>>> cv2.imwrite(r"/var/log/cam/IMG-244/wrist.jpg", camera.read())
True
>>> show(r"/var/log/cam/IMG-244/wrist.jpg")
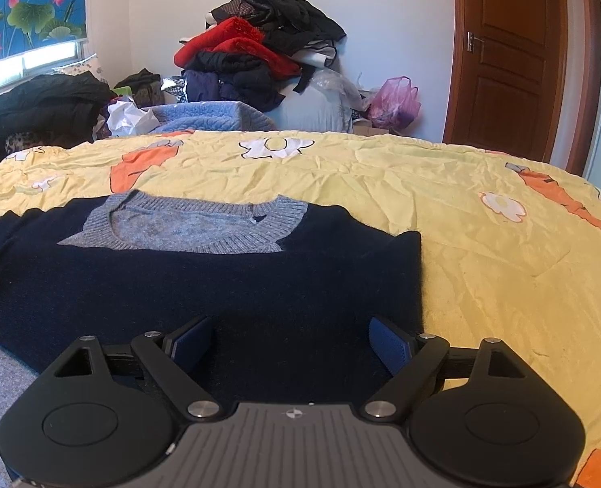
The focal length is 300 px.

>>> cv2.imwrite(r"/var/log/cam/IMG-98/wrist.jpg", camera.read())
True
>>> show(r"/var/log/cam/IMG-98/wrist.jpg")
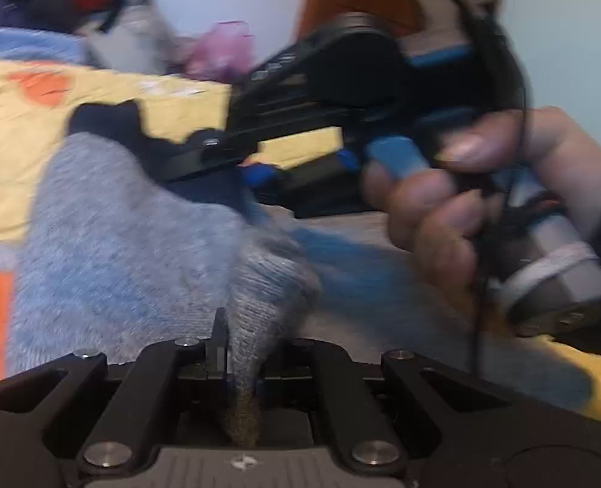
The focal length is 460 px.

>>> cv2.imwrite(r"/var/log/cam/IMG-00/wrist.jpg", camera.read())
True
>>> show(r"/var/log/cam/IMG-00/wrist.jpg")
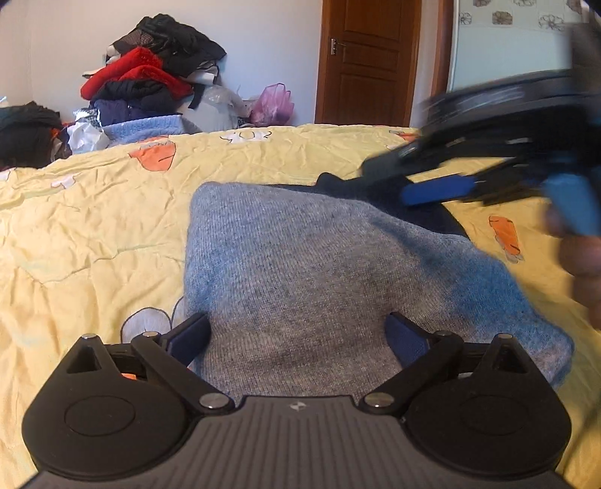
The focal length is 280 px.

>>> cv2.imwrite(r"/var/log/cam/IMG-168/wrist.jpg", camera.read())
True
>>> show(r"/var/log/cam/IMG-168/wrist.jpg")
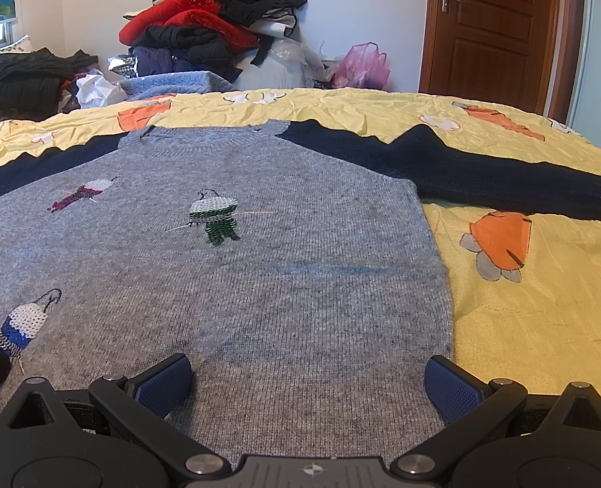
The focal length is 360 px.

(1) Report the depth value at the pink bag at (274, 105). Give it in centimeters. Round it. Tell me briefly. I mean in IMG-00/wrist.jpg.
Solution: Measured from the camera, the pink bag at (274, 105) is 179 cm away.
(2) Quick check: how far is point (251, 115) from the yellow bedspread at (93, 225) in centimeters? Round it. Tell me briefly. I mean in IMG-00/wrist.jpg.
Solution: The distance from point (251, 115) to the yellow bedspread at (93, 225) is 184 cm.
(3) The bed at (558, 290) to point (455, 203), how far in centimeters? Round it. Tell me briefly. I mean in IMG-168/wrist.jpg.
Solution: Measured in 3D, the distance from the bed at (558, 290) to point (455, 203) is 11 cm.
